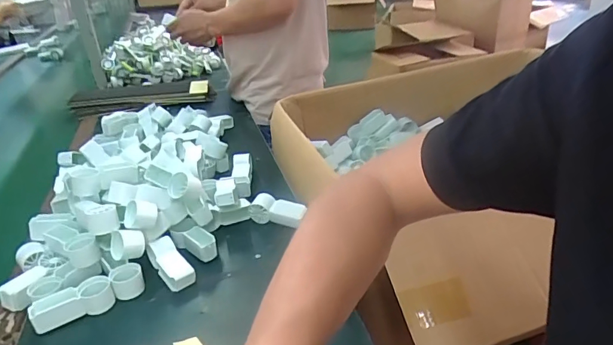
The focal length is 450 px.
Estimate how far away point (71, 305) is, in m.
0.542
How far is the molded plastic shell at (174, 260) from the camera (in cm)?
60.5
